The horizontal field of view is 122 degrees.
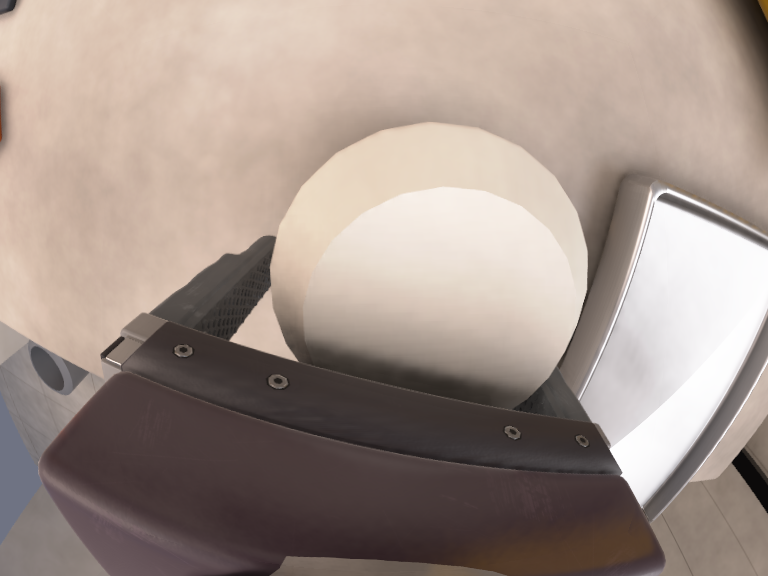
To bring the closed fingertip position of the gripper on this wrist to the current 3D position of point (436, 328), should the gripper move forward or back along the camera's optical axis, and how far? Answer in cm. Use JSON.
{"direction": "back", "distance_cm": 9.9}

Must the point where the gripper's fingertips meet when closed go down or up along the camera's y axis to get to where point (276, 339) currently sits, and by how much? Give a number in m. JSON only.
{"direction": "down", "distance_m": 0.035}

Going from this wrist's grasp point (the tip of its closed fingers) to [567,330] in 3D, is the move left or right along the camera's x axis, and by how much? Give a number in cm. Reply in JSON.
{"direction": "right", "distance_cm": 4.9}

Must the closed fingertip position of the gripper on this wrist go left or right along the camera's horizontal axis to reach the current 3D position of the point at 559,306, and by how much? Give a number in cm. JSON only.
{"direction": "right", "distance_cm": 4.5}

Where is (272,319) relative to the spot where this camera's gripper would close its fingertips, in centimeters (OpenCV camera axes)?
(-7.4, 2.1, 4.9)

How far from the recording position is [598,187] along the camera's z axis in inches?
7.65

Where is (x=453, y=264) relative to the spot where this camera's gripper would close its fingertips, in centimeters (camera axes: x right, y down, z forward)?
(1.6, -0.6, -10.6)

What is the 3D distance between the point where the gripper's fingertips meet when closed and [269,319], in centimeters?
9.3

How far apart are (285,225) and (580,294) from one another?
8.4cm

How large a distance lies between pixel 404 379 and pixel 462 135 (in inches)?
2.54

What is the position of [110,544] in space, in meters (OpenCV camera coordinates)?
(-0.042, 0.039, 0.034)

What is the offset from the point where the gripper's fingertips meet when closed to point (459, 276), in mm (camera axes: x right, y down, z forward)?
(18, -3, -105)

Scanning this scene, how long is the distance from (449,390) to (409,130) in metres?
0.069

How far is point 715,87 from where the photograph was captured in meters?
0.156

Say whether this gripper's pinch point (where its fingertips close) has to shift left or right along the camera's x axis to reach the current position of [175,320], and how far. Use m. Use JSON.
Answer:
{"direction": "left", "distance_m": 0.057}

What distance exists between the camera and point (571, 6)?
150 mm

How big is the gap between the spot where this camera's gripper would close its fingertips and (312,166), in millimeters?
81

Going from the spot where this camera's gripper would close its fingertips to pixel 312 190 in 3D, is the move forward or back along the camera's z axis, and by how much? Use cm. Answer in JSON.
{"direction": "back", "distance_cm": 9.7}

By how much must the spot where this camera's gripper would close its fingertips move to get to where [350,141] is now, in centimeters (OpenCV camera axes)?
(-1.8, -8.2, 0.4)

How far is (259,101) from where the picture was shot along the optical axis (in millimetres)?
180
